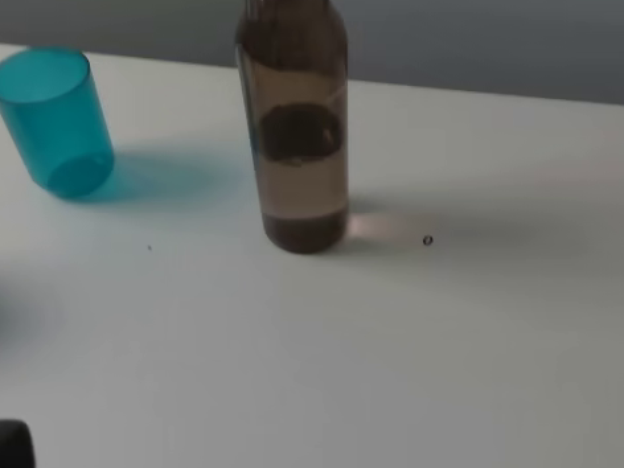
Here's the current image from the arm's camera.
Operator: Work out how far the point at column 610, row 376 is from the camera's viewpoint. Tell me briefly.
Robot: The depth is 46.1 centimetres.
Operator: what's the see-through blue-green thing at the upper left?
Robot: a cup
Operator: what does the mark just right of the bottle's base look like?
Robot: a small dark ring
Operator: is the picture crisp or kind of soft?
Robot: a bit soft and blurry
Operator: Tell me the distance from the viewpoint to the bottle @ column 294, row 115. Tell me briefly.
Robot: It's roughly 43.5 centimetres from the lens.
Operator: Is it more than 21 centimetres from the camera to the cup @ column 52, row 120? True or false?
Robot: True.
